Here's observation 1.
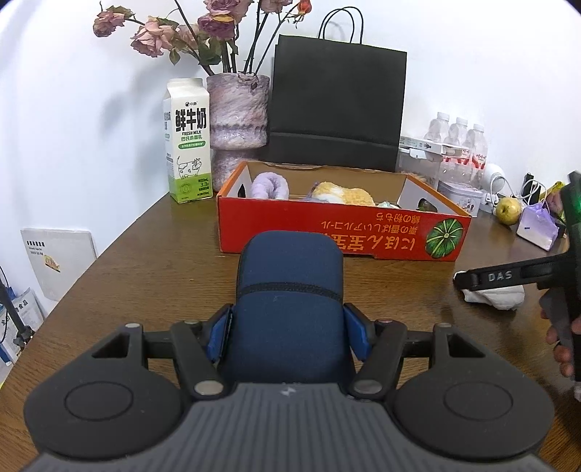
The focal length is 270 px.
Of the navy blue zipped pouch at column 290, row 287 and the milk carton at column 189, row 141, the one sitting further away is the milk carton.
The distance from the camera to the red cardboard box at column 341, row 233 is 309 mm.
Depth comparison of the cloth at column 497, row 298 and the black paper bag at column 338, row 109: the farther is the black paper bag.
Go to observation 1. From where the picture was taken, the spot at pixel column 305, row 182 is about 508 mm away.
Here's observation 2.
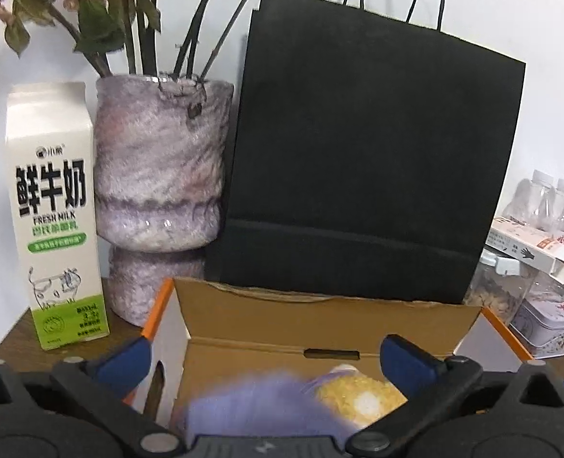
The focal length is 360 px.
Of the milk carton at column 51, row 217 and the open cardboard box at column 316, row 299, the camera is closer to the milk carton.
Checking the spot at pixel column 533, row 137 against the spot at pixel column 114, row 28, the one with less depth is the spot at pixel column 114, row 28.
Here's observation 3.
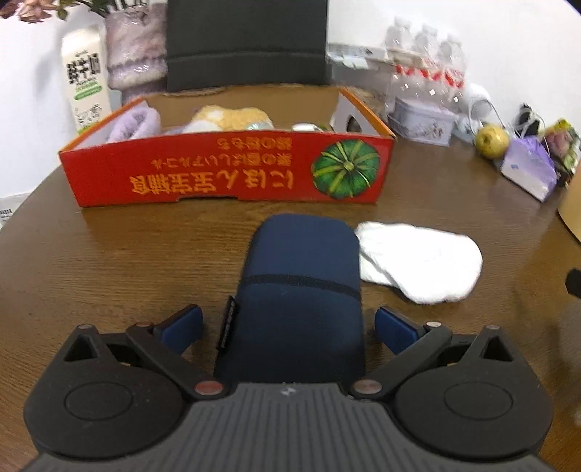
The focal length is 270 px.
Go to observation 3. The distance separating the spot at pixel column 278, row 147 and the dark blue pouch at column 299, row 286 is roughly 118 mm.
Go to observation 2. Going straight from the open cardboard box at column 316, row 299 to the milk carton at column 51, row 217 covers 238 mm.
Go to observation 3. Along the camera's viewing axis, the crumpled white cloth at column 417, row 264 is 170 mm out.
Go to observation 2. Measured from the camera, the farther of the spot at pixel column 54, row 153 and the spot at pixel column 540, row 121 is the spot at pixel column 540, row 121.
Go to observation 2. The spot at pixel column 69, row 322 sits 278 mm from the camera.
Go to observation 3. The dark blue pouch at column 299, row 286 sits 145 mm from the camera.
